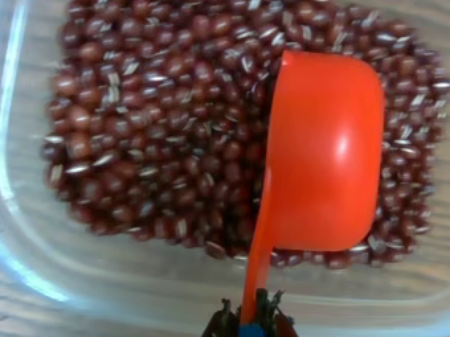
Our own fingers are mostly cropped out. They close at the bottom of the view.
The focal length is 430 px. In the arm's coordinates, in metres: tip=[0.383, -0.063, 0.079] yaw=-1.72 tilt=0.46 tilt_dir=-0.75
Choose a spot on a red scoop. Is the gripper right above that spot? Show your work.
Red scoop: pixel (326, 153)
Spot straight below the gripper: (206, 251)
Offset right in the picture: about 0.020 m
Offset up in the picture: about 0.040 m
Picture right, in the arm's axes = (cos(yaw), sin(yaw)) = (cos(-1.72), sin(-1.72)) = (-0.149, -0.989)
Picture up, in the arm's axes = (-sin(yaw), cos(yaw)) = (0.989, -0.149)
Move = offset right * picture right + offset up * picture up = 0.020 * (-0.149, -0.989) + 0.040 * (0.989, -0.149) = (0.037, -0.026) m
Target = tip + move = (0.383, -0.063) + (0.037, -0.026) = (0.420, -0.089) m
Distance to move = sqrt(0.037^2 + (-0.026)^2) = 0.045 m
Lined up (within 0.02 m)? 0.045 >= 0.02, so no
